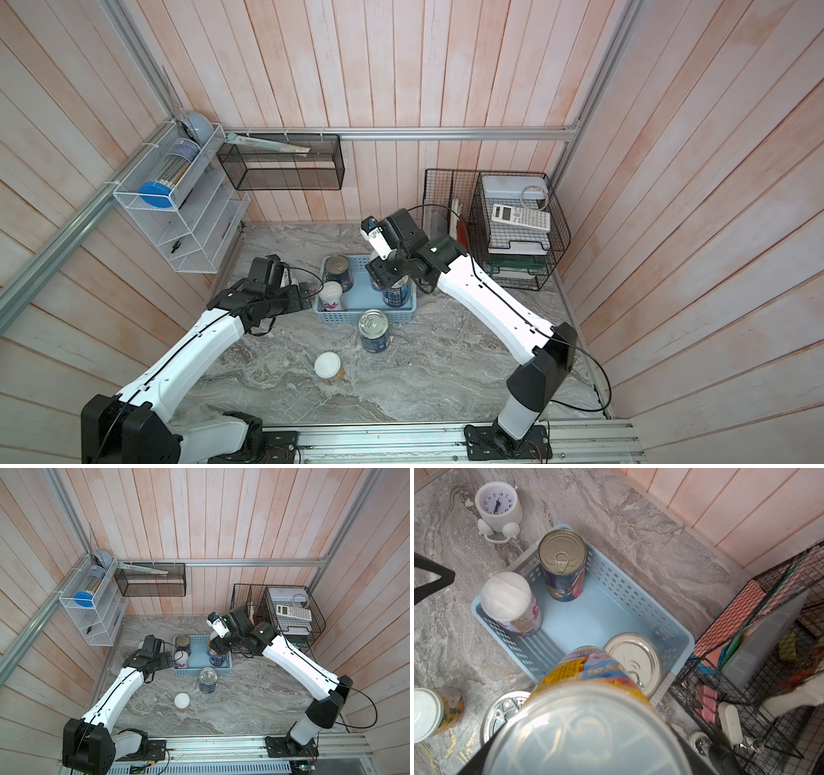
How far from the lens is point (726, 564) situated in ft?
1.611

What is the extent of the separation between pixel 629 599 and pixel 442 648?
1.170ft

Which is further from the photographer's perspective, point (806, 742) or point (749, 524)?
point (749, 524)

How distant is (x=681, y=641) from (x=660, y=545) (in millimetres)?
231

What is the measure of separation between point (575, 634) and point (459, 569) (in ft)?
0.896

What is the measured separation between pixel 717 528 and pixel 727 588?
13.0 centimetres

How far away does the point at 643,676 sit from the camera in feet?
0.886

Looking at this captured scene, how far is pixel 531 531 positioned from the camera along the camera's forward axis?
413 millimetres

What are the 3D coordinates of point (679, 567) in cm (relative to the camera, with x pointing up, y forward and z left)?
(11.2, 46.5, -13.0)

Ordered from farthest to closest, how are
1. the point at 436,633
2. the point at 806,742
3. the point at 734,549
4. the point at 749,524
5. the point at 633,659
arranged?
the point at 734,549, the point at 749,524, the point at 806,742, the point at 436,633, the point at 633,659

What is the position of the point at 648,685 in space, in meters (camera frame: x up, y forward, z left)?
(-0.079, 0.269, -0.037)

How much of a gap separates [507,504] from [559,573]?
24.7cm

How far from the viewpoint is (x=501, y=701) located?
22.5cm

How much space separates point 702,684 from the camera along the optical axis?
0.398m

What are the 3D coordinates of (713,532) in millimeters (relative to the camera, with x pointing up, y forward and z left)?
(192, 493, -213)

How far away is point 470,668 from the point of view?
317 millimetres

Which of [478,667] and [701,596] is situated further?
[701,596]

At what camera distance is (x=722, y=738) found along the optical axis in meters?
0.360

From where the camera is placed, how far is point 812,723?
0.401 meters

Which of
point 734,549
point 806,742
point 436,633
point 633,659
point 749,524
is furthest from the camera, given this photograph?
point 734,549

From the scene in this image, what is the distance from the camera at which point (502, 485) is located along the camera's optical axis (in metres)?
0.381

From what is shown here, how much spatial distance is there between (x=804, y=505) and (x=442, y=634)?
67.0cm

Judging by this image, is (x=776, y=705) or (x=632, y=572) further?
(x=632, y=572)
